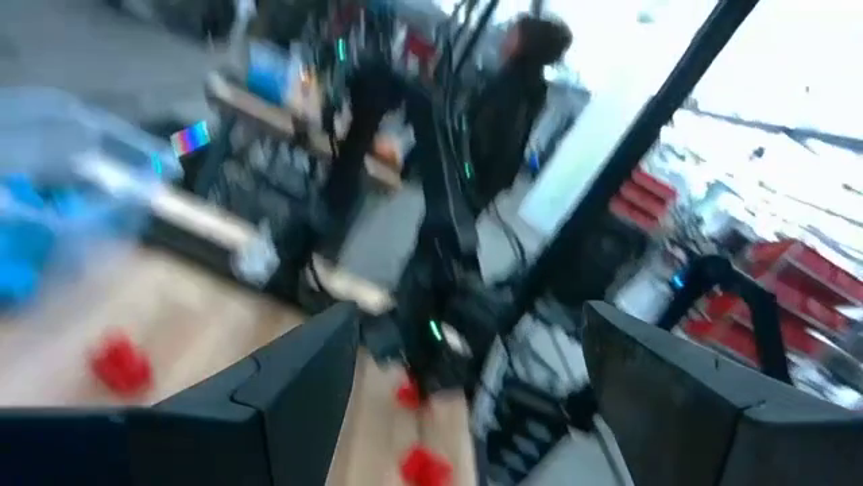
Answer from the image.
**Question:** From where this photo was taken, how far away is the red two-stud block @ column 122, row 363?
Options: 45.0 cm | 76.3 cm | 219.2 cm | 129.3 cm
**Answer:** 45.0 cm

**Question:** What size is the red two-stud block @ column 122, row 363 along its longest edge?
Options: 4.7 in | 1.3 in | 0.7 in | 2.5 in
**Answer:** 2.5 in

